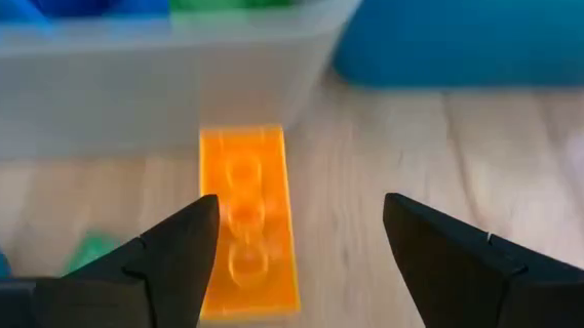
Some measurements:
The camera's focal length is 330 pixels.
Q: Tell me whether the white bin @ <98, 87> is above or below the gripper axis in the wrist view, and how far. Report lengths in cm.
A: 3.8 up
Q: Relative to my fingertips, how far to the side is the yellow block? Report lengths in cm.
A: 1.5 left
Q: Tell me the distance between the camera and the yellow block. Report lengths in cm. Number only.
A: 10.7
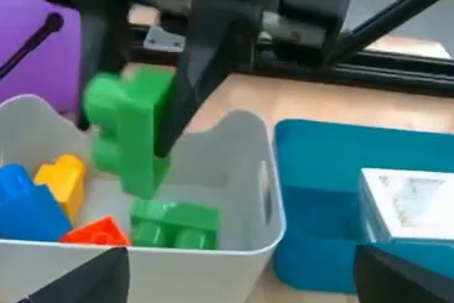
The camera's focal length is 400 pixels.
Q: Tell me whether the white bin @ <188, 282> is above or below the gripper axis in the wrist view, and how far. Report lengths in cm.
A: 7.4 down
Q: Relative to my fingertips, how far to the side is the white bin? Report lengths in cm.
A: 1.8 left
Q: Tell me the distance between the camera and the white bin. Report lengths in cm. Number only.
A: 23.2
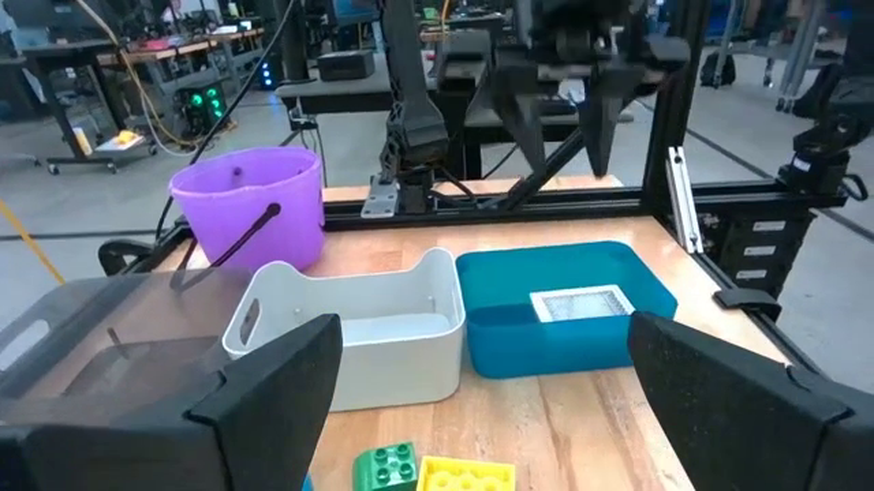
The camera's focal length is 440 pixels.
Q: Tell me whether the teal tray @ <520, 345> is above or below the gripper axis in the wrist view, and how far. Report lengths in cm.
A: 15.4 down
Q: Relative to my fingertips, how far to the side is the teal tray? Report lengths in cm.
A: 5.9 right
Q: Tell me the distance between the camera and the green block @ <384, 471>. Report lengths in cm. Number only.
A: 31.1
